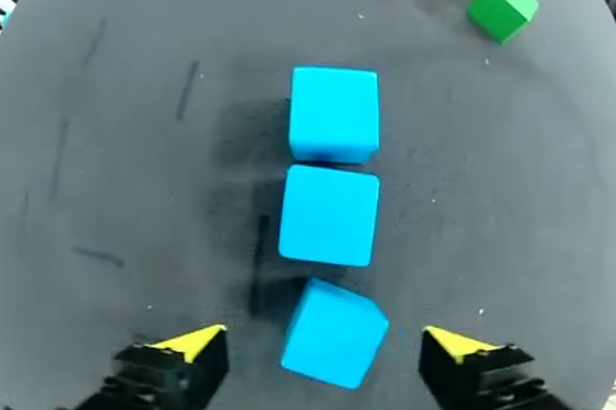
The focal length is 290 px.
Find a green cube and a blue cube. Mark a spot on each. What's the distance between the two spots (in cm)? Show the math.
Green cube: at (502, 9), depth ≈ 10.6 cm
Blue cube: at (333, 127), depth ≈ 9.4 cm
Offset in the image plane ≈ 12.9 cm
Depth offset = 10.6 - 9.4 = 1.2 cm
Straight-line distance = √(offset in the image plane² + depth offset²) = √(12.9² + 1.2²) = 13.0 cm
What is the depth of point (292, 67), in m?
0.122
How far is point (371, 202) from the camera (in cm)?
9.5
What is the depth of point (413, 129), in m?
0.126
